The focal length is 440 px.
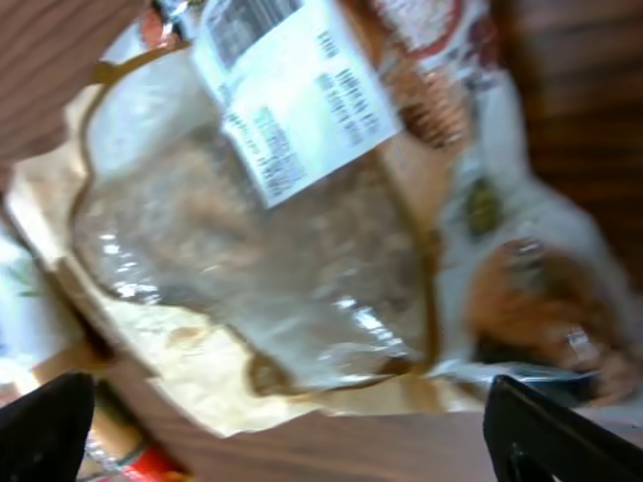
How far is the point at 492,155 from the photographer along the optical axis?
0.104 m

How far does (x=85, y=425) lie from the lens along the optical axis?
9.0 centimetres

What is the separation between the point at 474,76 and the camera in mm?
99

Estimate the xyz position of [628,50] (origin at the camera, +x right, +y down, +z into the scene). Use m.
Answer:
(0.061, -0.038, 0.091)

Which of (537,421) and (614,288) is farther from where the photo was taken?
(614,288)

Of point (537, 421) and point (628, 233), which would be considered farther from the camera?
point (628, 233)

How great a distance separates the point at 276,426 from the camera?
0.213 m

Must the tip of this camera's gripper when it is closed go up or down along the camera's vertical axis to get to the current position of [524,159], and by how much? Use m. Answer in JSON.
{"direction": "up", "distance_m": 0.054}

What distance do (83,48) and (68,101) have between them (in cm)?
2.6

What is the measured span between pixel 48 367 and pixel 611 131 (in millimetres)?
259

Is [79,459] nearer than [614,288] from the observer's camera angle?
Yes

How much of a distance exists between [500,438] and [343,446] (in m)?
0.120

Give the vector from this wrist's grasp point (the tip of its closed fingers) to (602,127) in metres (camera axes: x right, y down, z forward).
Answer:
(0.069, -0.059, 0.004)

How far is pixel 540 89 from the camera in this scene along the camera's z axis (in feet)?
0.328

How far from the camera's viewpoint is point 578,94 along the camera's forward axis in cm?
9.8

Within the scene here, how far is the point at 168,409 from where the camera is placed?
0.839 ft

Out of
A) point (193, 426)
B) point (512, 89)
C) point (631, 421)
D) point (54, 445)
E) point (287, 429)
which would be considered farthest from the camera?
point (193, 426)

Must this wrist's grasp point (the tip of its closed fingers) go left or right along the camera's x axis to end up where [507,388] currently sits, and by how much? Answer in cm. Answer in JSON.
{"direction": "right", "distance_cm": 4.5}

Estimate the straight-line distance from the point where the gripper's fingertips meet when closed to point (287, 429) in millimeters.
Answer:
128

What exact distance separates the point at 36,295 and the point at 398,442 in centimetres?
19.8

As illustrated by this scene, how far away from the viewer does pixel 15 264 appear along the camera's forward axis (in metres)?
0.222

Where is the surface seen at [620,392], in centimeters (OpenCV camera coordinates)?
(8.2, 4.2, 12.6)

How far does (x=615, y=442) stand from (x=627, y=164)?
0.202 ft

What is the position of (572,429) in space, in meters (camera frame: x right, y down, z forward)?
(0.039, 0.030, 0.072)

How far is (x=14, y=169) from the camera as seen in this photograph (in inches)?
8.15

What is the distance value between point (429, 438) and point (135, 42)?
0.174 m

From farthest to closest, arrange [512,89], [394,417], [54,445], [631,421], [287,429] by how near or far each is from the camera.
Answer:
[287,429] > [394,417] > [631,421] > [512,89] > [54,445]
